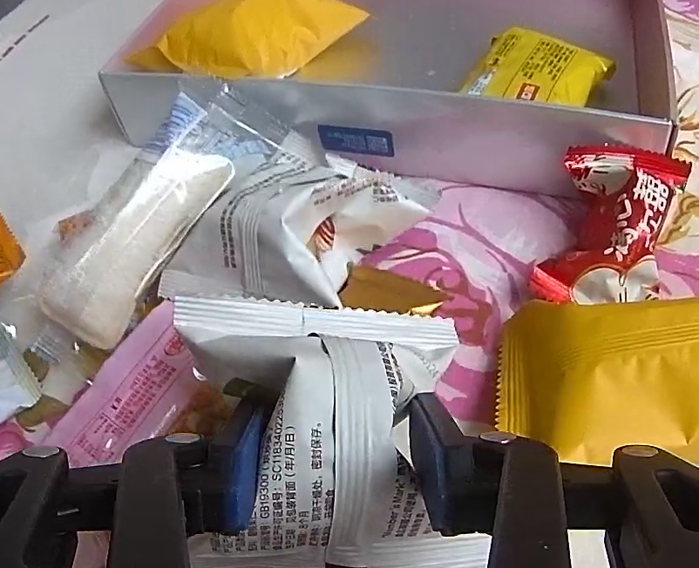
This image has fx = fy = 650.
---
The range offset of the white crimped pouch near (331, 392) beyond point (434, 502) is 23 millimetres.
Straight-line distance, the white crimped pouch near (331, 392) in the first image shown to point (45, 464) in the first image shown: 56 millimetres.
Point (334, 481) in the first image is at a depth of 117 millimetres.
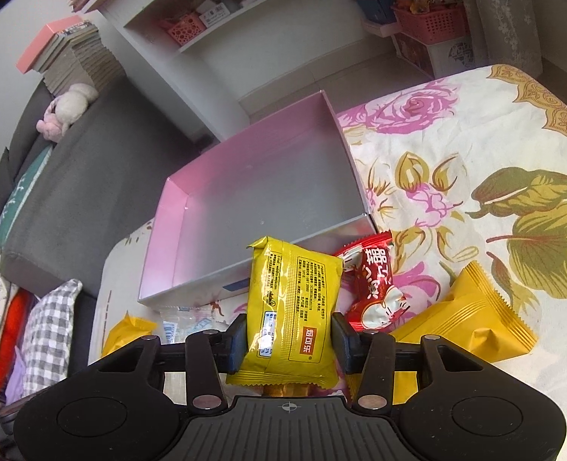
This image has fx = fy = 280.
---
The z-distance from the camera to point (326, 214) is 257 millimetres.
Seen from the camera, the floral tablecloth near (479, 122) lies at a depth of 225 millimetres.
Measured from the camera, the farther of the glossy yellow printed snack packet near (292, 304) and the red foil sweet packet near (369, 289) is the red foil sweet packet.
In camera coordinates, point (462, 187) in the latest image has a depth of 203 millimetres.
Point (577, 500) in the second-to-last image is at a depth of 88 millimetres.
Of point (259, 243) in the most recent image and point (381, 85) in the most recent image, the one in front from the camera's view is point (259, 243) in the most recent image.
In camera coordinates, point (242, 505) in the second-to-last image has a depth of 98 millimetres.
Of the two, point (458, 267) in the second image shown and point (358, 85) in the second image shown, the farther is point (358, 85) in the second image shown.
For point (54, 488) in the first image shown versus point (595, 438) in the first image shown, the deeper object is point (595, 438) in the first image shown.
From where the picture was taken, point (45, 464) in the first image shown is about 85 millimetres away.
